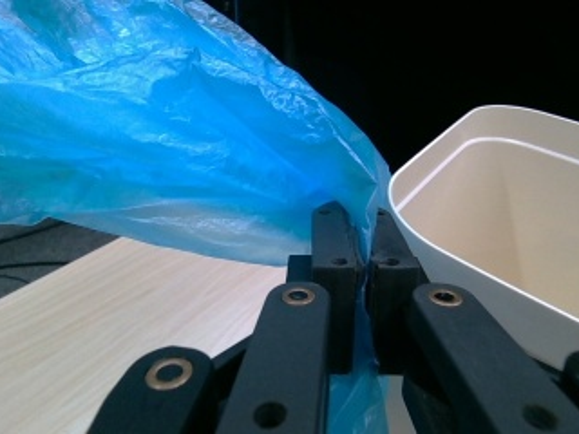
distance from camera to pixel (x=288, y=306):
7 centimeters
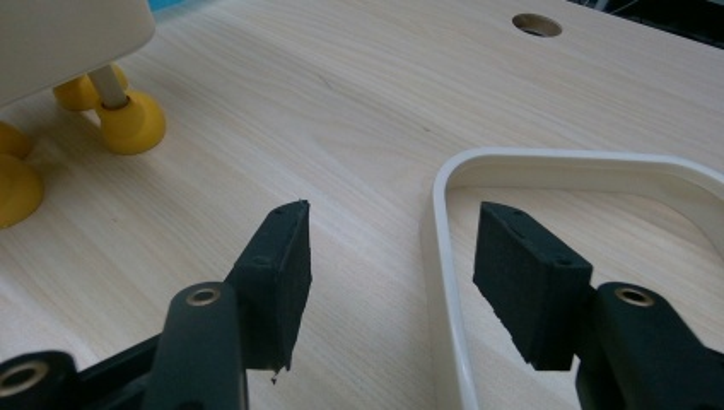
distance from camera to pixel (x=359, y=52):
32 centimeters
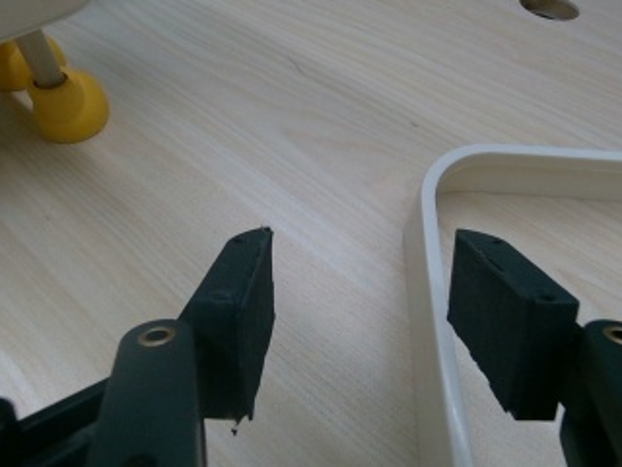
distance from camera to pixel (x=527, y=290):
7 centimeters
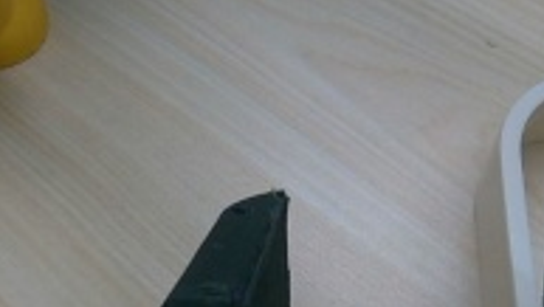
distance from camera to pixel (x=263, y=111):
22 centimeters
